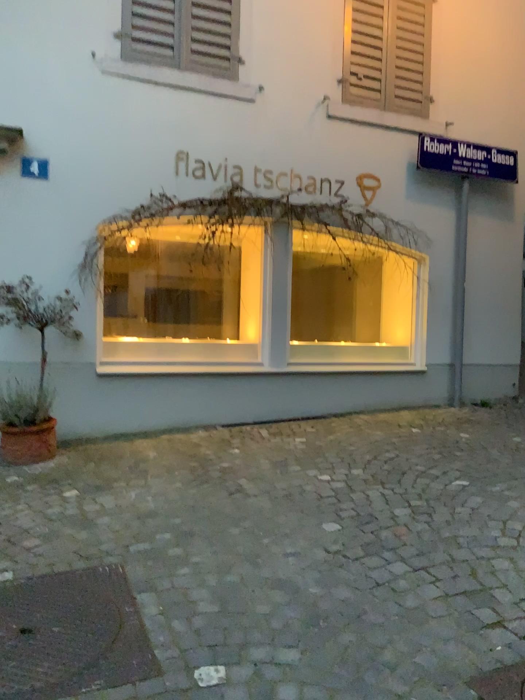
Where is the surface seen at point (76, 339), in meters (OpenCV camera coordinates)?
(-1.48, -0.03, 4.65)

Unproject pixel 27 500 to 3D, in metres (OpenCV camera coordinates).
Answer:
(-1.31, 0.89, 3.26)

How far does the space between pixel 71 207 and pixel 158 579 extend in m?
3.13

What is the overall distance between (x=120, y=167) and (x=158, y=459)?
7.76ft

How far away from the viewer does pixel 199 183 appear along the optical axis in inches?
193

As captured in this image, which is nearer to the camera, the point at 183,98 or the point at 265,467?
the point at 265,467

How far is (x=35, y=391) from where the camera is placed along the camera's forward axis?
4.15m

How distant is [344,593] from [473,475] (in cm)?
161

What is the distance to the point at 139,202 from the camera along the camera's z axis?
187 inches

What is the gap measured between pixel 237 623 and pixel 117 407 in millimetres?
2896

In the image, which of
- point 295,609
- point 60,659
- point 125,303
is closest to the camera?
point 60,659

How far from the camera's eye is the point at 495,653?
1.99m

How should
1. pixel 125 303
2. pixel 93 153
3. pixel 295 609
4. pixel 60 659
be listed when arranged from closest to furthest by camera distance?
pixel 60 659, pixel 295 609, pixel 93 153, pixel 125 303

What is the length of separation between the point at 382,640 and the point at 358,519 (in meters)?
0.98

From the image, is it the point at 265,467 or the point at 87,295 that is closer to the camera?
the point at 265,467

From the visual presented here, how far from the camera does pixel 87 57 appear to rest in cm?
453

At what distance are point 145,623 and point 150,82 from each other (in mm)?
4144

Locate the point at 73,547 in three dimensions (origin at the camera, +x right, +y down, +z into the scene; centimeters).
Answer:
(-87, 95, 270)

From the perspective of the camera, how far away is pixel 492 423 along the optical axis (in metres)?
4.92

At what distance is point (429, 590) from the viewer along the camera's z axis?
2361 millimetres

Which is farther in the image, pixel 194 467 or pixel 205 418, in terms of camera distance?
pixel 205 418

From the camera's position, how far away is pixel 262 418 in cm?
499

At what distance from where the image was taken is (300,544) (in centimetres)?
277
